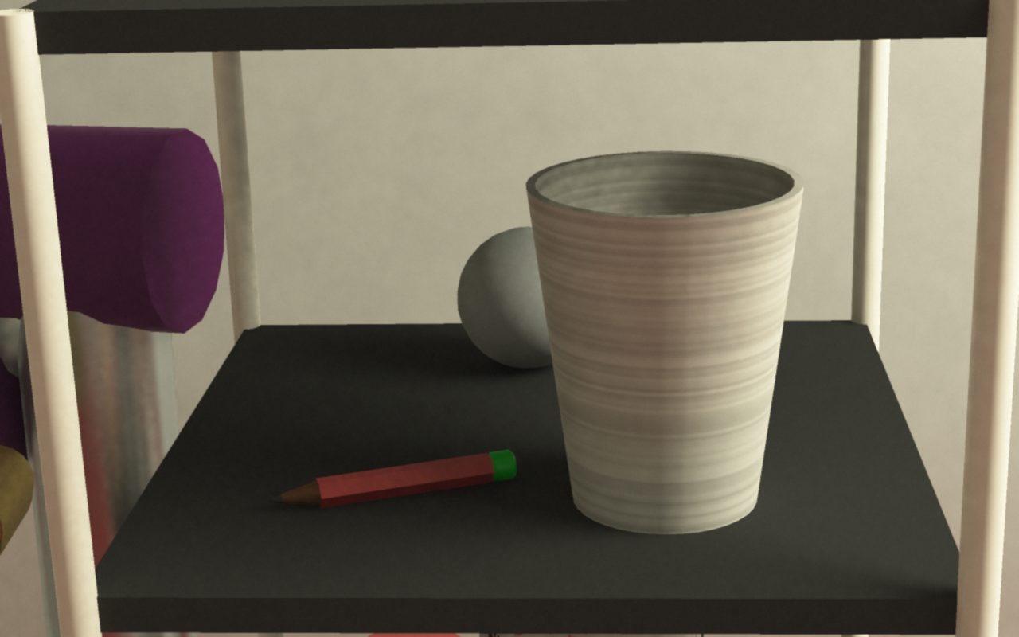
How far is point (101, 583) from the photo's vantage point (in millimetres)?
561

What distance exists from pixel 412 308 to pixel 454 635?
1.210 feet

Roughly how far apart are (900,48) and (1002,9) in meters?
0.737

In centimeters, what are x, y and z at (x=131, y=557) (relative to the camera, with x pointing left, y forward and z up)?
(12.0, 57.7, -7.6)

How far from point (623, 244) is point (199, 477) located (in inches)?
7.41

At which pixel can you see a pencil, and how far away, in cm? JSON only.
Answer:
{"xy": [403, 480], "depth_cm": 61.3}

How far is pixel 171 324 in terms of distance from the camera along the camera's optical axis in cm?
81.9

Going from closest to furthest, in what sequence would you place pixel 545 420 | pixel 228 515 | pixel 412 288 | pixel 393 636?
pixel 228 515
pixel 545 420
pixel 393 636
pixel 412 288

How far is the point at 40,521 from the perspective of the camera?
862 mm

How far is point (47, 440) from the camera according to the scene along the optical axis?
20.86 inches

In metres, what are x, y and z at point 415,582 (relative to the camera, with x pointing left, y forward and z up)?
(0.028, 0.555, -0.080)

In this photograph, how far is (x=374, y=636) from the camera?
1.000 m

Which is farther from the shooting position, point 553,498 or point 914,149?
point 914,149

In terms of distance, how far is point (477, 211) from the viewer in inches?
50.60

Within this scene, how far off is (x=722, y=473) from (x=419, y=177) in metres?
0.734

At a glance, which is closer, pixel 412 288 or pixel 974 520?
pixel 974 520

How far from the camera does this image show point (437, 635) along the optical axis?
0.999 m

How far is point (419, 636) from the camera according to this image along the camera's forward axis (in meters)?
0.999
